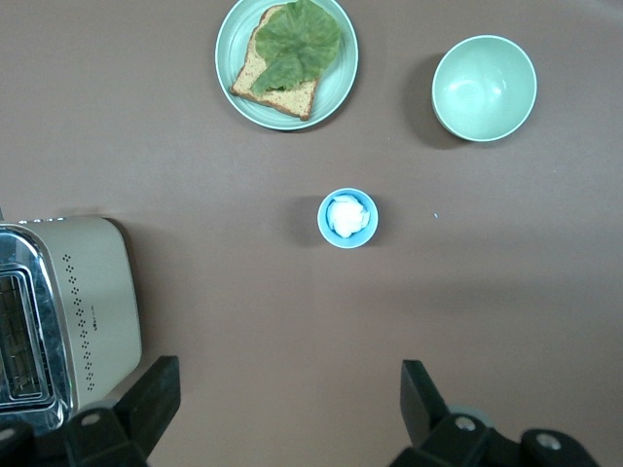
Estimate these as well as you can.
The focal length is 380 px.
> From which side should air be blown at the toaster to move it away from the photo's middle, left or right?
right
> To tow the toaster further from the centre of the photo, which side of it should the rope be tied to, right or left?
left
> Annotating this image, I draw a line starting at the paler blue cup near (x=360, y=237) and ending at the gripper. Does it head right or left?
left
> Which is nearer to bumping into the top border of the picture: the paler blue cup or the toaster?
the paler blue cup
